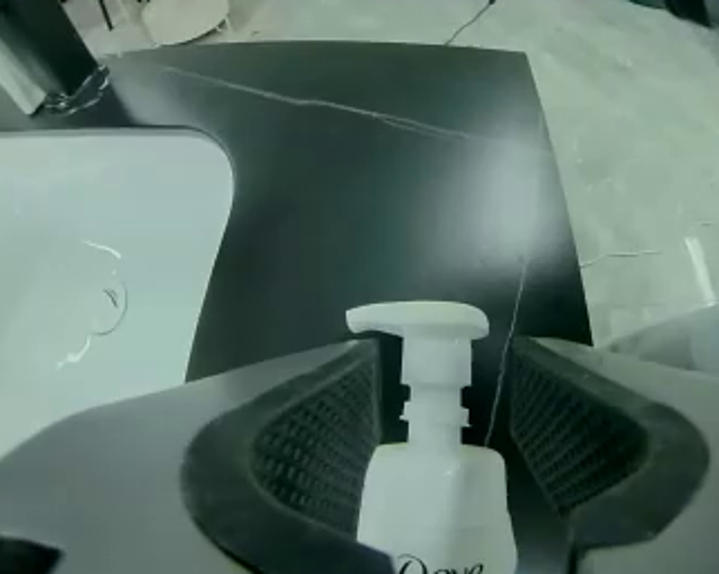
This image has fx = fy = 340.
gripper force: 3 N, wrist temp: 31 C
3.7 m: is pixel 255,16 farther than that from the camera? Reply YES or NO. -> NO
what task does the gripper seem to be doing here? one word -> Grasping
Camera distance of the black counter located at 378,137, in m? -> 0.191 m
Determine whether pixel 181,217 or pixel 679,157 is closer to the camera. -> pixel 181,217
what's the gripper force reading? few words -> 3 N
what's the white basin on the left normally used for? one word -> Washing
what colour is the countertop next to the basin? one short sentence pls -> The countertop is black with thin pale veins.
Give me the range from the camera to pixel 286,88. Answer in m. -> 0.214 m
